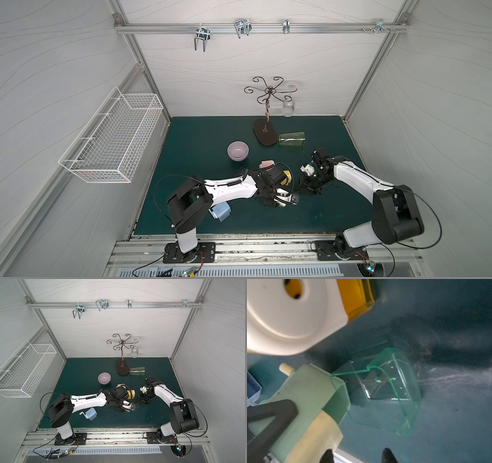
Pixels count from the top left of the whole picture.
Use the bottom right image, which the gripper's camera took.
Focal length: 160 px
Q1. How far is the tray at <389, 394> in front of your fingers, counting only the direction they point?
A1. In the pointing direction, the distance still to close between the jaws and the tray at <389, 394> is 6.2 cm.

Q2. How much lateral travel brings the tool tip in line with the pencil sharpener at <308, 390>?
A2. I need to move sideways to line up with the pencil sharpener at <308, 390>, and the move is 4.2 cm to the left.

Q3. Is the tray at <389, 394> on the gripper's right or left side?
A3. With respect to the fingers, the tray at <389, 394> is located on the right.

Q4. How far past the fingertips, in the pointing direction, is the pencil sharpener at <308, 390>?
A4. Along the tool axis, the pencil sharpener at <308, 390> sits beyond the tool tip by 6.3 cm.

